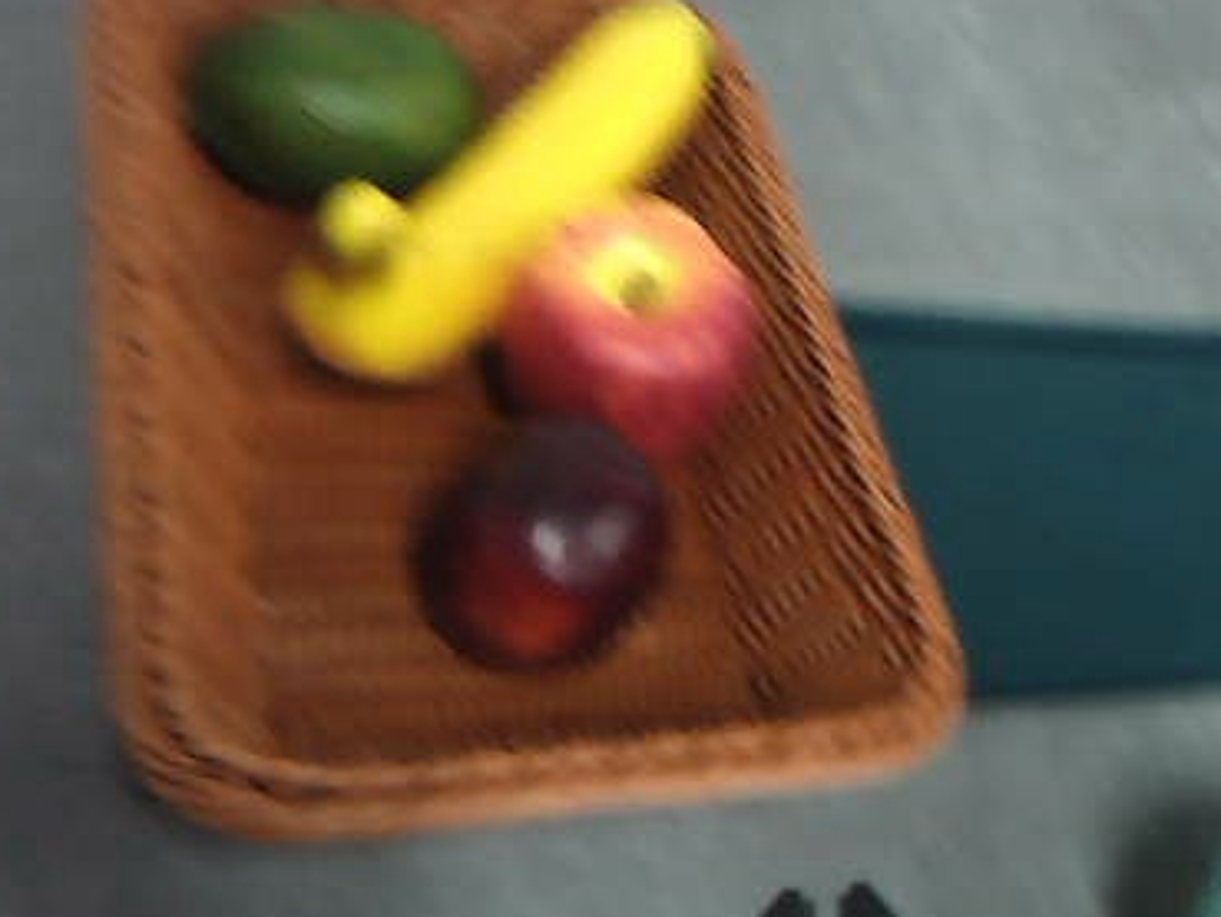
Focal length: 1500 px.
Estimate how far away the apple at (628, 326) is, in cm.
39.8
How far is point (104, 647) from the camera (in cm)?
37.0
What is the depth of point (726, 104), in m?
0.48
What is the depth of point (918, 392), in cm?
53.1
